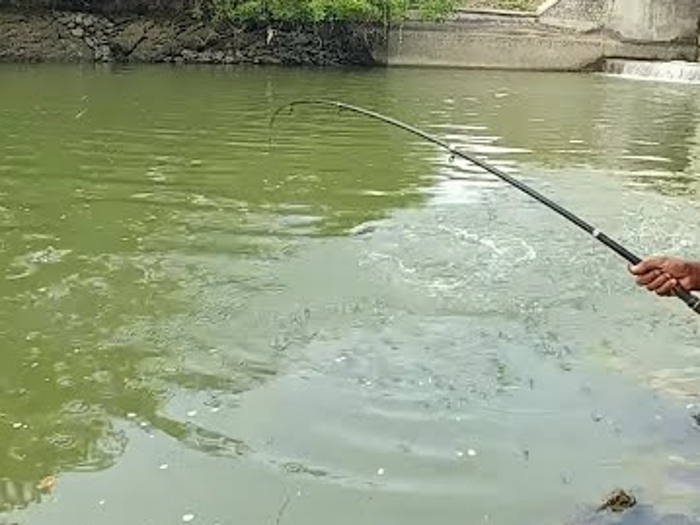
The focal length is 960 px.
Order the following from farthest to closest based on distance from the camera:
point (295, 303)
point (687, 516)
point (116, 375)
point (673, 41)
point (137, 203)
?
point (673, 41) → point (137, 203) → point (295, 303) → point (116, 375) → point (687, 516)

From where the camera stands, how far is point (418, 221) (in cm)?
713

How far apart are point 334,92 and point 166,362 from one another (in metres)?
13.6

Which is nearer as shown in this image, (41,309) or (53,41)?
(41,309)

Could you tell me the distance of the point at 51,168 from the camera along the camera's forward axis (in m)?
8.14

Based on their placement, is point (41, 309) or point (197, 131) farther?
point (197, 131)

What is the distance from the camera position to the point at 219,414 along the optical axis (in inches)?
148

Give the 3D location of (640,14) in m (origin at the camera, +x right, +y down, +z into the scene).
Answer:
(8.55, -7.27, 27.52)

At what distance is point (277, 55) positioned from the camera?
23.3 m

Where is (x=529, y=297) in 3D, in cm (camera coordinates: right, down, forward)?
(101, 20, 538)

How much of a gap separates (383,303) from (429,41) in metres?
20.9

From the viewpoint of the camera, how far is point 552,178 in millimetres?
9419

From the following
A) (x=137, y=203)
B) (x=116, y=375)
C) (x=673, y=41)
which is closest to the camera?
(x=116, y=375)

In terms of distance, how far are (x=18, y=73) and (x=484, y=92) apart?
28.1 ft

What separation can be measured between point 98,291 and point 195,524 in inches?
93.1

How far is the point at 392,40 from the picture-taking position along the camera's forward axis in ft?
81.4

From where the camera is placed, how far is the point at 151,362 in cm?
424

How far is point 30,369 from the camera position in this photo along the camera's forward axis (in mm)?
4056

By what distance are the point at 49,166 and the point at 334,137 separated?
3694 millimetres

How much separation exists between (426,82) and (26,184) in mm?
13727

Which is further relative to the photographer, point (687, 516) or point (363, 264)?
point (363, 264)

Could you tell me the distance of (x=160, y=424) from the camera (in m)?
3.66

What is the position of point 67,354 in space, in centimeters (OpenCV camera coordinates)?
(-123, 40, 425)
